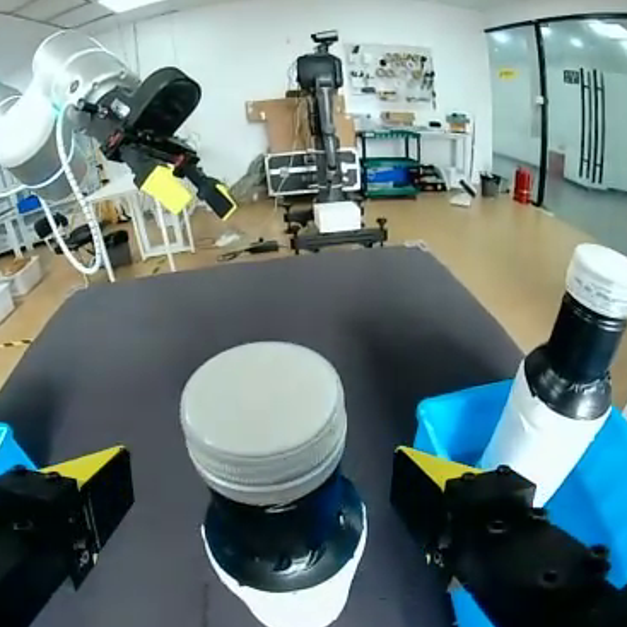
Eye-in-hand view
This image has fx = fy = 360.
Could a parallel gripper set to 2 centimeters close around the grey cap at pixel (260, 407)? no
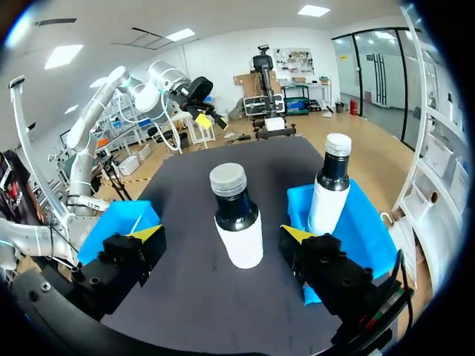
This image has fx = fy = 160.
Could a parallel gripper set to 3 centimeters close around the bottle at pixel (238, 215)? no
